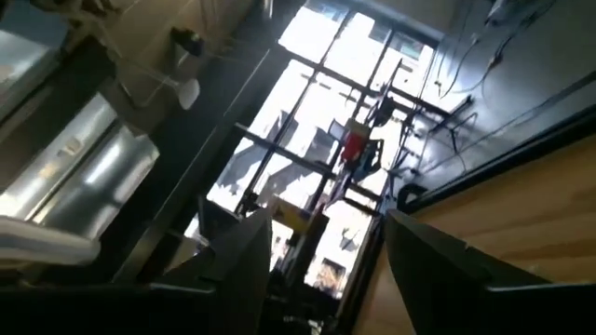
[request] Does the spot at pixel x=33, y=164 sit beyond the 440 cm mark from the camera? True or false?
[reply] false
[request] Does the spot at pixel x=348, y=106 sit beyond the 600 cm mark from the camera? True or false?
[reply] false
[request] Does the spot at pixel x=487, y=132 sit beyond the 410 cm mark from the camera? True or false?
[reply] false
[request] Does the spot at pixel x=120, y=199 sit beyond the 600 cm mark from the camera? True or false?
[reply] false
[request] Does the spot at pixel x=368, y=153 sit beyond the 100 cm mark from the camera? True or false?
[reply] true
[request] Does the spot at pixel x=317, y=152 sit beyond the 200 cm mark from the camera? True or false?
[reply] true
